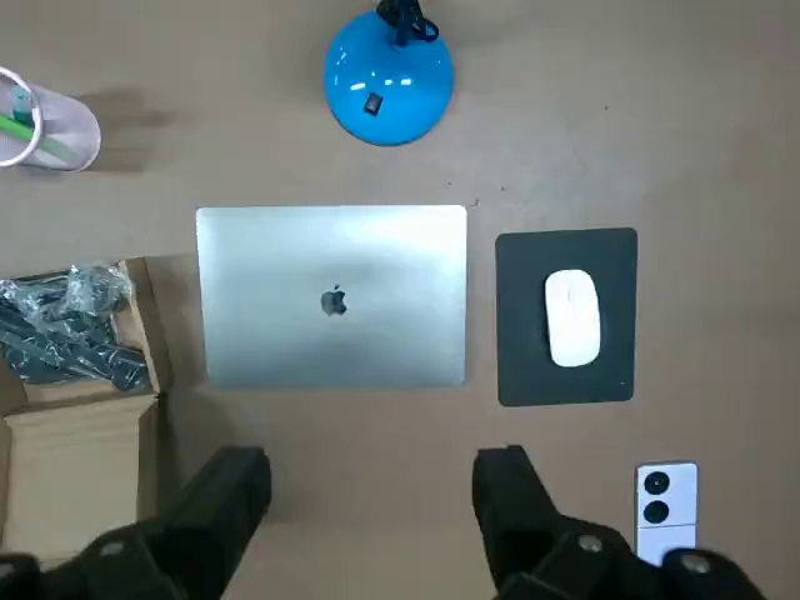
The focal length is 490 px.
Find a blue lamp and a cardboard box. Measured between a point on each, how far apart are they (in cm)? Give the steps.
Blue lamp: pixel (388, 73), depth ~ 51.7 cm
Cardboard box: pixel (78, 444), depth ~ 53.5 cm
Difference in the image plane ~ 53.3 cm
Depth difference = 53.5 - 51.7 = 1.8 cm
Straight-line distance = sqrt(difference in the image plane**2 + depth difference**2) = sqrt(53.3**2 + 1.8**2) = 53.3 cm
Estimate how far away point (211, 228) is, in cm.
54.4
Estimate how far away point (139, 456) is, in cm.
49.8
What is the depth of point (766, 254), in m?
0.55
